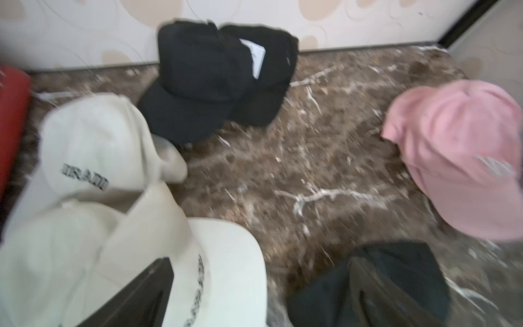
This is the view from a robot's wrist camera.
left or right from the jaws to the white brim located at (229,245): left
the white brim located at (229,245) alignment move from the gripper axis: 4 centimetres left, 13 centimetres down
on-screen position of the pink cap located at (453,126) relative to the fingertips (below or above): above
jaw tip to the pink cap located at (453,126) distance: 39 centimetres
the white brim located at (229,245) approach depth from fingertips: 12 centimetres
